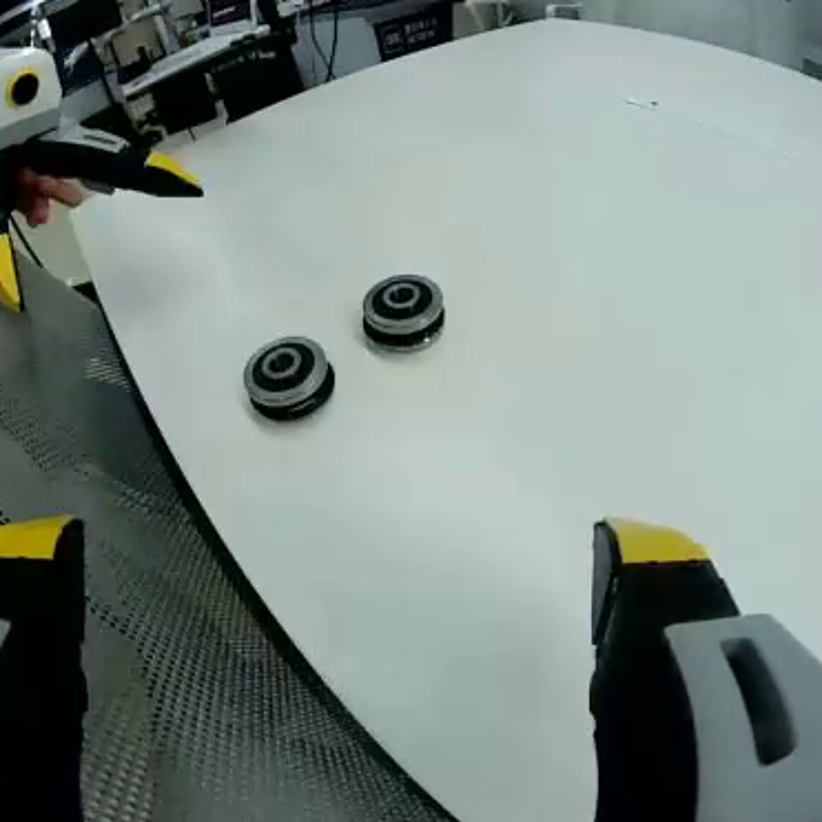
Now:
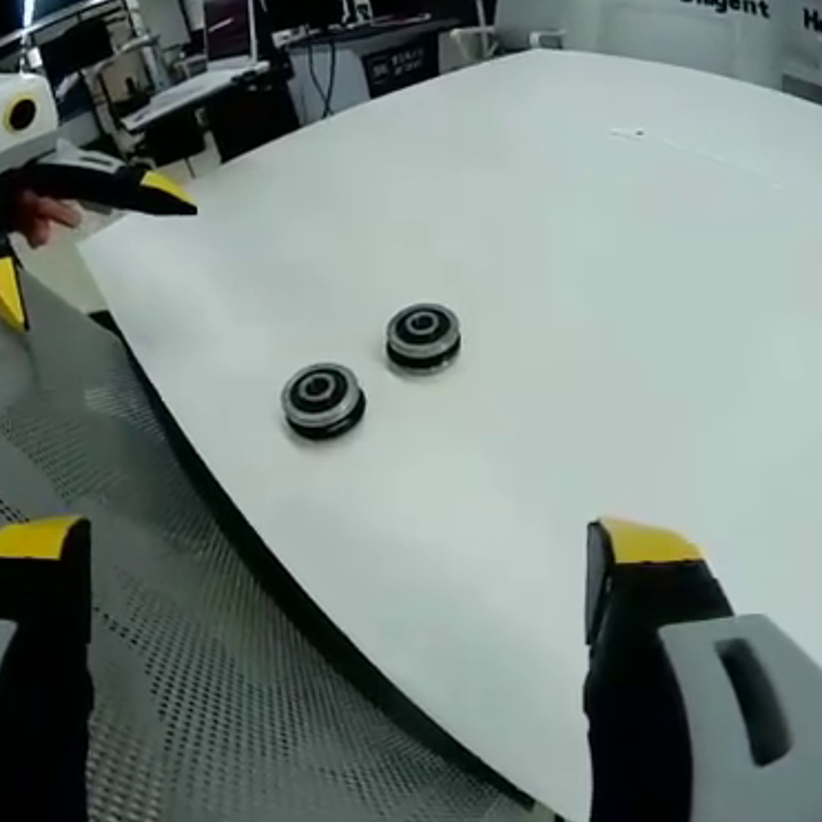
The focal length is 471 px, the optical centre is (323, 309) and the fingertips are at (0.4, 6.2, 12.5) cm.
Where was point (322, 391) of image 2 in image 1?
[286, 367]
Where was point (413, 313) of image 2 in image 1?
[391, 285]
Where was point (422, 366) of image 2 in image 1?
[402, 343]
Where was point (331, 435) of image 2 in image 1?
[296, 415]
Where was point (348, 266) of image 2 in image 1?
[335, 238]
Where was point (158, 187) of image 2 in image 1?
[162, 167]
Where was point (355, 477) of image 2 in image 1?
[322, 459]
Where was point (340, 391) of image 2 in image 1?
[305, 367]
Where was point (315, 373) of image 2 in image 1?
[280, 347]
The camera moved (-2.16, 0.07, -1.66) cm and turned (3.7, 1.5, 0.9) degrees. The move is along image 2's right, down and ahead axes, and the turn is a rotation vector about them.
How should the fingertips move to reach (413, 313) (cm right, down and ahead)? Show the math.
Same point in image 1: (391, 285)
Lens distortion: small
Corrected for the turn = (391, 285) rotated by (-3.7, -1.5, -0.9) degrees = (378, 315)
Disparity in x = 378 - 413 = -35 px
Pixels from centre = 378 - 323 = 55 px
Depth = (focal length * move right - pixels from centre * move ahead) / disparity = (471 * (-2.16) - 55 * (-1.66)) / (-35) = (-1017.36 - (-91.3)) / (-35) = -926.06 / (-35) = 26.5 cm
Right of the camera = (x - centre x) * depth / focal length = (413 - 323) * 26.5 / 471 = 5.1 cm
Down from the camera = (y - centre y) * depth / focal length = (313 - 309) * 26.5 / 471 = 0.2 cm
From the fingertips = (right, down, depth) - fingertips = (5.1, 0.2, 26.5) - (0.4, 6.2, 12.5) = (4.7, -6.0, 14.0) cm
If I closed now, would that point be between the fingertips? no
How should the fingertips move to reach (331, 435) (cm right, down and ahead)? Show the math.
Same point in image 1: (296, 415)
Lens distortion: small
Corrected for the turn = (296, 415) rotated by (-3.7, -1.5, -0.9) degrees = (285, 448)
Disparity in x = 285 - 331 = -46 px
Pixels from centre = 285 - 323 = -38 px
Depth = (focal length * move right - pixels from centre * move ahead) / disparity = (471 * (-2.16) - (-38) * (-1.66)) / (-46) = (-1017.36 - 63.08) / (-46) = -1080.44 / (-46) = 23.5 cm
Right of the camera = (x - centre x) * depth / focal length = (331 - 323) * 23.5 / 471 = 0.4 cm
Down from the camera = (y - centre y) * depth / focal length = (435 - 309) * 23.5 / 471 = 6.3 cm
From the fingertips = (right, down, depth) - fingertips = (0.4, 6.3, 23.5) - (0.4, 6.2, 12.5) = (0.0, 0.1, 11.0) cm
If I closed now, would that point be between the fingertips? no
